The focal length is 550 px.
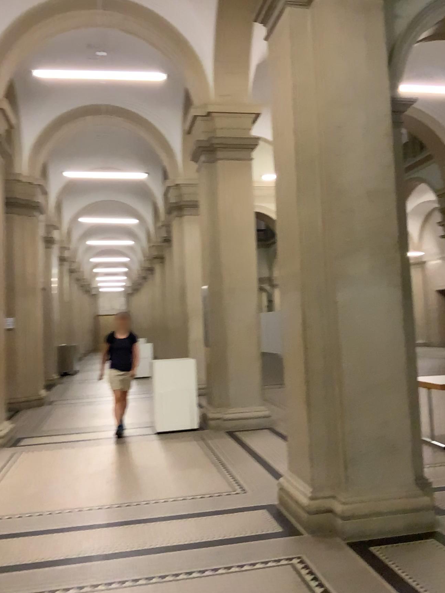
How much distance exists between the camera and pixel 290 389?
435 centimetres

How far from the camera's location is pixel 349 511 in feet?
12.6

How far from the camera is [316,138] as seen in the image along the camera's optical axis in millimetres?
4168

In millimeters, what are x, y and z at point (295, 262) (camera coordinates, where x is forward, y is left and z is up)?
(4202, -557, 256)

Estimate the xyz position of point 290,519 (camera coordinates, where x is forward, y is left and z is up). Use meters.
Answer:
(4.11, -0.50, -1.64)

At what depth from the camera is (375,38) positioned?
4.19 metres

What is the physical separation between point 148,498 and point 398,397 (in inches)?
89.9

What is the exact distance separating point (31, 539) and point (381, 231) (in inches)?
133

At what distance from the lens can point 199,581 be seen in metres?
3.27

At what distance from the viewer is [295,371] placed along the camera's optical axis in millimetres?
4248

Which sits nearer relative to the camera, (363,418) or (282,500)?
(363,418)

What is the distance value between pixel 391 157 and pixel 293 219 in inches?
34.7

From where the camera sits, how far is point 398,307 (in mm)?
4059

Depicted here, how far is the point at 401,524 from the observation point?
12.5 feet

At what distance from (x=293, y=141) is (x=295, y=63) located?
1.93 ft

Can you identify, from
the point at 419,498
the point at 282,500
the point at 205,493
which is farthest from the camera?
the point at 205,493

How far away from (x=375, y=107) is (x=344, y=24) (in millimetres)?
658

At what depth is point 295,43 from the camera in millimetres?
4231

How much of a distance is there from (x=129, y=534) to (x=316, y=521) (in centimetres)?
134

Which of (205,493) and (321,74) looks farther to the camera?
(205,493)

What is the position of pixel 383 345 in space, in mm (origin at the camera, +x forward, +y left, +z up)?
(4031, -1175, -359)

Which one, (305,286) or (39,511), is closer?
(305,286)

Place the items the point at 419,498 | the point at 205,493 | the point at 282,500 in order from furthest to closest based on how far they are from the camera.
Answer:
the point at 205,493 > the point at 282,500 > the point at 419,498
